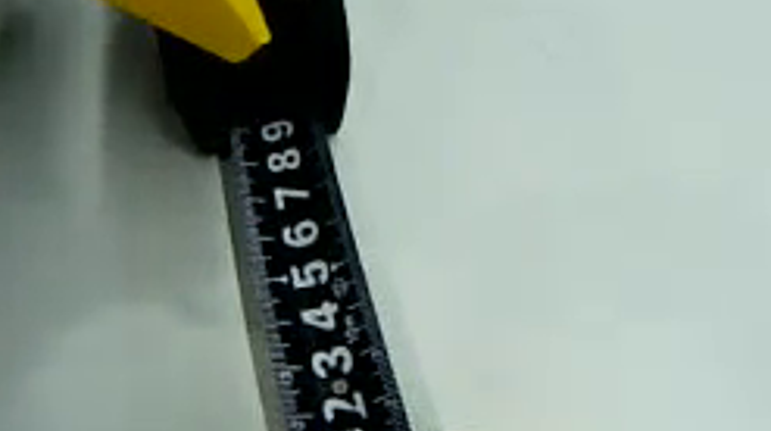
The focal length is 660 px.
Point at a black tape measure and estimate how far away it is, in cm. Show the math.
Location: (310, 313)
Opposite edges: (258, 336), (368, 303)
Size in pixels = √((368 − 258)² + (336 − 303)²) = 115 px
True size ≈ 2.4 cm
Depth = focal length × true size ÷ size in pixels = 660 × 2.4 ÷ 115 = 13.8 cm
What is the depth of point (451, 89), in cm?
17.9
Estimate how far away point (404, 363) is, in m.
0.137
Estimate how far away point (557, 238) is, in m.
0.151
